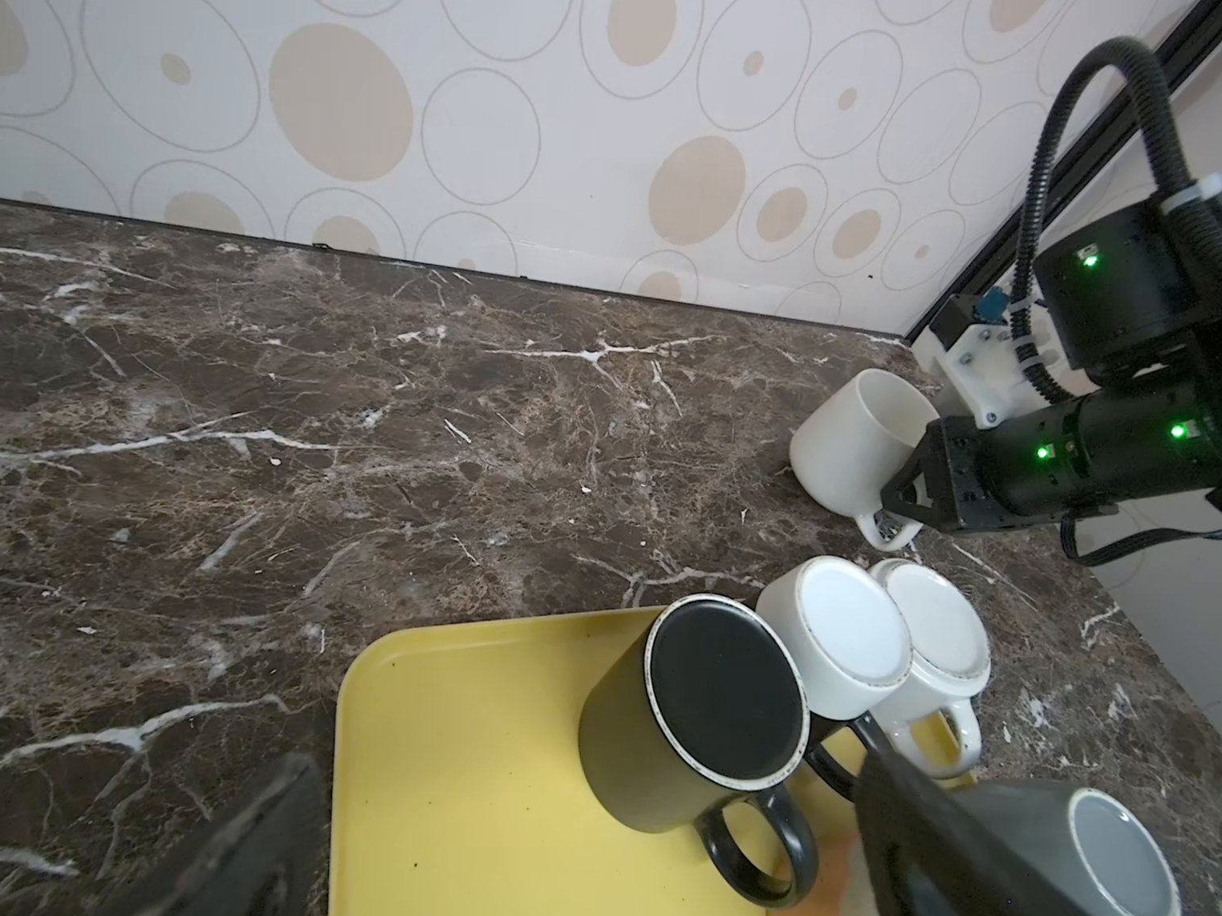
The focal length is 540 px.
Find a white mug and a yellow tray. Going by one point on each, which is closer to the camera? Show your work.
White mug: at (852, 446), depth ~ 42.1 cm
Yellow tray: at (483, 860), depth ~ 25.2 cm
Comparison: 25.2 < 42.1
Closer to the camera: yellow tray
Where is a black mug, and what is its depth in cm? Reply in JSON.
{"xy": [692, 730], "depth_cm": 21.9}
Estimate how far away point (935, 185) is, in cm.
61.9
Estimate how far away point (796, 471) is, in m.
0.466
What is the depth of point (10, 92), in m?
0.379
